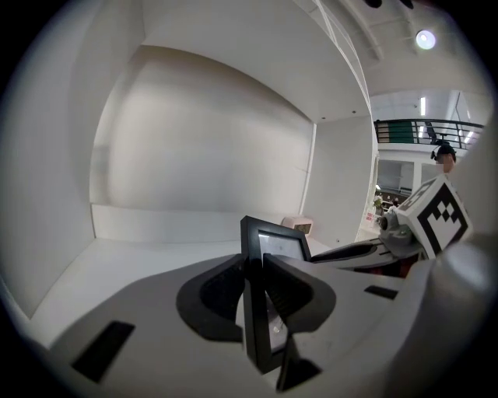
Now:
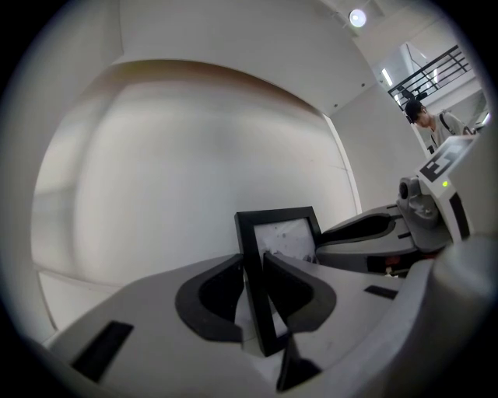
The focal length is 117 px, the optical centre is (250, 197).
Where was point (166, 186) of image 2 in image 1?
[173, 160]
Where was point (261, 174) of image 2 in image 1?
[230, 162]
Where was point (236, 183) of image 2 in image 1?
[213, 165]
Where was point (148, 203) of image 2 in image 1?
[162, 167]
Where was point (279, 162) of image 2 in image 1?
[246, 155]
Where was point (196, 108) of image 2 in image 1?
[199, 103]
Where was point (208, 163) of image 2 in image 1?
[199, 149]
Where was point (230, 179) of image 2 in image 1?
[210, 162]
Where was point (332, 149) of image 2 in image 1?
[302, 153]
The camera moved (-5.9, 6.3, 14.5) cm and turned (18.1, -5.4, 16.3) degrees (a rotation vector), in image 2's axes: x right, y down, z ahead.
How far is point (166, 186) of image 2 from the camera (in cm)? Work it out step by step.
Match in image 1: (173, 160)
Lens distortion: too large to triangulate
Depth ~ 14.9 cm
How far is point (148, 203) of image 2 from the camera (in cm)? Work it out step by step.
Match in image 1: (162, 167)
Lens distortion: too large to triangulate
Depth ~ 13.5 cm
